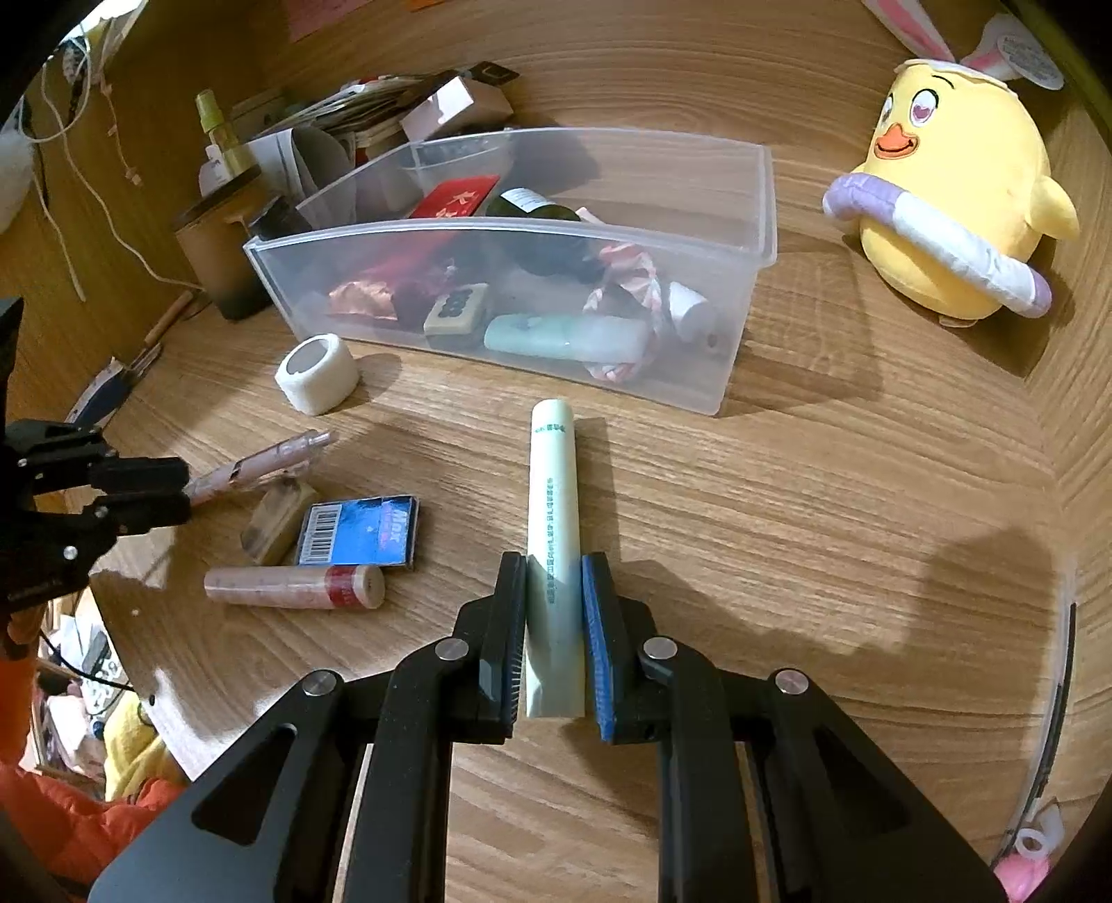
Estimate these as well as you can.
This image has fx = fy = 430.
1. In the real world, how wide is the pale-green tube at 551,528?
15 mm
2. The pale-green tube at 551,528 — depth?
124 mm
